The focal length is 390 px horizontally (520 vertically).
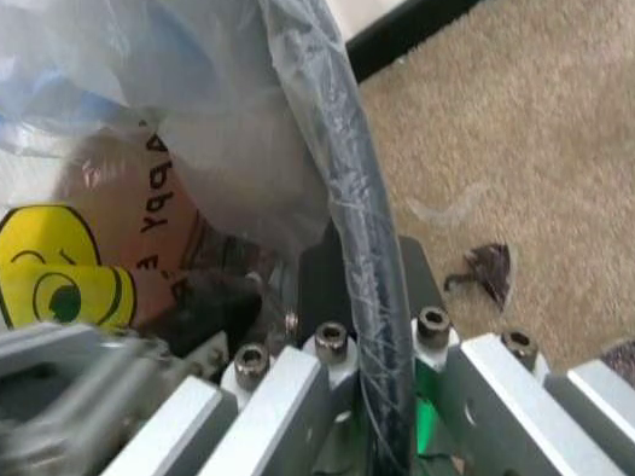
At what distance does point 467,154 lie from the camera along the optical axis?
409 mm

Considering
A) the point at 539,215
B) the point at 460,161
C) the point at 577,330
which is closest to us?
the point at 577,330

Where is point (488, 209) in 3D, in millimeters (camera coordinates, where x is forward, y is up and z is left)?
(380, 20, -164)

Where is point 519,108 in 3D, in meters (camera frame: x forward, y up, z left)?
(0.402, 0.100, -0.207)

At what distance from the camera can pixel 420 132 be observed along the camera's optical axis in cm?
43.9

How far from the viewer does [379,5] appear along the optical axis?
437mm

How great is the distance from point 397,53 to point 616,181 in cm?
25.0

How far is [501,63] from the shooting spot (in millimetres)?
427

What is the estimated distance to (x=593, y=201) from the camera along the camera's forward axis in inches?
13.60

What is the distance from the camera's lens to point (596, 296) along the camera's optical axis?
0.32 meters

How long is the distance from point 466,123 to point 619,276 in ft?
0.57

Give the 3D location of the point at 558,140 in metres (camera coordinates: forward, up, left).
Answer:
(0.375, 0.069, -0.229)

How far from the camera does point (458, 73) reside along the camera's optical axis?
444 mm

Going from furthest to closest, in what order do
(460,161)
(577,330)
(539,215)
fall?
1. (460,161)
2. (539,215)
3. (577,330)

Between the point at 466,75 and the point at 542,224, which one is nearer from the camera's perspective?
the point at 542,224

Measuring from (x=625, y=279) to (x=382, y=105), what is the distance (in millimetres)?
273

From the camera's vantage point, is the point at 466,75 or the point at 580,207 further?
the point at 466,75

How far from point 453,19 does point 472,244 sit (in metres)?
0.22

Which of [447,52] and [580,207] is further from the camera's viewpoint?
[447,52]

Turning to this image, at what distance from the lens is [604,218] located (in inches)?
13.29

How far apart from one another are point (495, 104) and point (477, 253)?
5.11 inches

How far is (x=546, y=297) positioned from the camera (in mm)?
334

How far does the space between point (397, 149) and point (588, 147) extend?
0.18 meters
